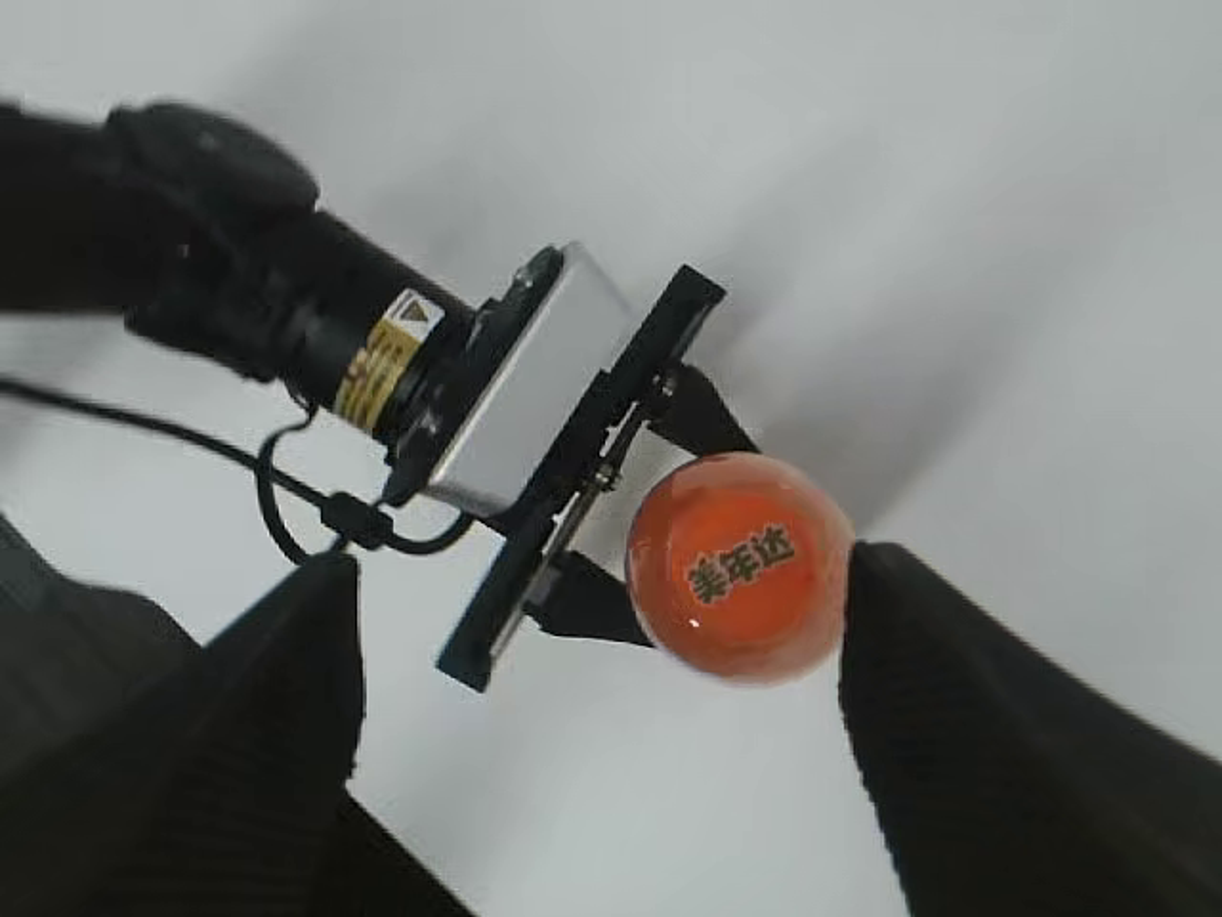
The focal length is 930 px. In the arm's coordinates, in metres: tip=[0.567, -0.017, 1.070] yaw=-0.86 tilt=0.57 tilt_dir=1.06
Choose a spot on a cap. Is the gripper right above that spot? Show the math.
Cap: at (739, 566)
Spot straight below the gripper: (671, 586)
Gap right in the picture ≈ 0.013 m
Gap up in the picture ≈ 0.005 m
Picture right, in the arm's axes = (cos(yaw), sin(yaw)) = (cos(-0.86), sin(-0.86)) = (0.652, -0.758)
Picture up, in the arm's axes = (-sin(yaw), cos(yaw)) = (0.758, 0.652)
Move = gap right · picture right + gap up · picture up = 0.013 · (0.652, -0.758) + 0.005 · (0.758, 0.652) = (0.012, -0.007) m
Target = tip + move = (0.567, -0.017) + (0.012, -0.007) = (0.579, -0.024) m
Distance to move = √(0.012² + (-0.007)²) = 0.014 m
Lined up (within 0.02 m)? 0.014 < 0.02, so yes
